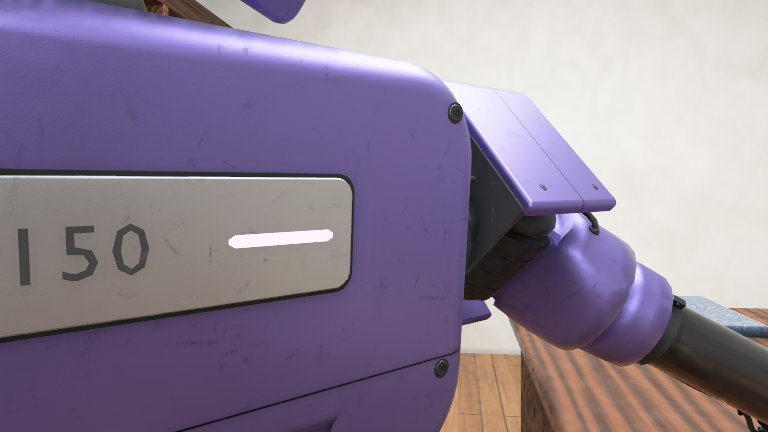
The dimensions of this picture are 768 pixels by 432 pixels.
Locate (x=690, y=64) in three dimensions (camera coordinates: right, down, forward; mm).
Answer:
(2207, -1091, 3530)

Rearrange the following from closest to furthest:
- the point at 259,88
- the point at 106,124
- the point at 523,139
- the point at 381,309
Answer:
the point at 106,124 < the point at 259,88 < the point at 381,309 < the point at 523,139

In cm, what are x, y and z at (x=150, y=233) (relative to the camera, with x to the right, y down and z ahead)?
(-11.3, 0.8, 23.7)

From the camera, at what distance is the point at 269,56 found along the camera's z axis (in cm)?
26.7

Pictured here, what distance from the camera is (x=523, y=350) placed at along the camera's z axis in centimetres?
144.5

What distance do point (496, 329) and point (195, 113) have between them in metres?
3.83

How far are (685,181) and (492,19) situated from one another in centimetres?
185.6

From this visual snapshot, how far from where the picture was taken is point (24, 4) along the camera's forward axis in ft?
0.67

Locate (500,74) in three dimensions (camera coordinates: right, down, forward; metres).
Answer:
(0.886, -1.076, 3.728)

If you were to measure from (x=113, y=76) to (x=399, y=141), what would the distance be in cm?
16.8

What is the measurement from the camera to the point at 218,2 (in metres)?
4.03

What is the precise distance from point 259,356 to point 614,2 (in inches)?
160.86

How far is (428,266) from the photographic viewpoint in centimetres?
35.3

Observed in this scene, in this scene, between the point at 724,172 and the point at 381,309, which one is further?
the point at 724,172

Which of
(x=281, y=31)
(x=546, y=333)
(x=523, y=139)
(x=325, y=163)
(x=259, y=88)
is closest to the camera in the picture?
(x=259, y=88)

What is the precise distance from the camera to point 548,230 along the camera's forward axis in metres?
0.47

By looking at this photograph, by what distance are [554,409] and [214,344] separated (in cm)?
93.2

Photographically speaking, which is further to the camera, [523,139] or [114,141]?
[523,139]

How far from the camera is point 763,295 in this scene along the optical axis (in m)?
3.53

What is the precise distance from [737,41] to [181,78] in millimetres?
4319

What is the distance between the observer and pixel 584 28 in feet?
11.89

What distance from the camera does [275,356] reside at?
0.29 m

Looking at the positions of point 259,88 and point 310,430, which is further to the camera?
point 310,430
